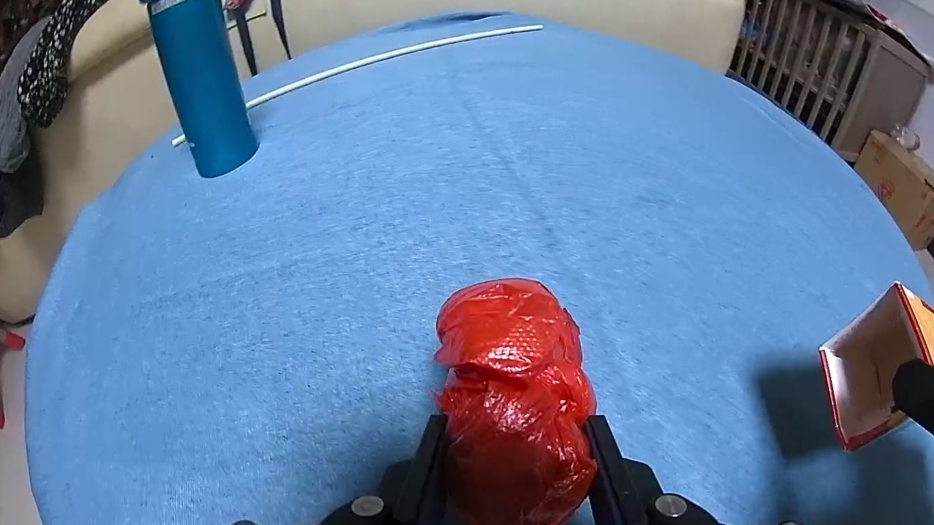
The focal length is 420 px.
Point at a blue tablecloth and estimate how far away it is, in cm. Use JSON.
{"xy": [377, 234], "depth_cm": 24.2}
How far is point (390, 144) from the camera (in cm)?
30.9
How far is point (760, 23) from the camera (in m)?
1.469
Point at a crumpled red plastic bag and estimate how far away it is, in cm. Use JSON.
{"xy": [518, 412], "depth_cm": 10.1}
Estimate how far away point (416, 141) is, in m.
0.311
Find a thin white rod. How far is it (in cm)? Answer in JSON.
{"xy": [377, 59], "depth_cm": 44.7}
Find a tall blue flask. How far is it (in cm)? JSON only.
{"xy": [199, 55], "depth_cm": 20.8}
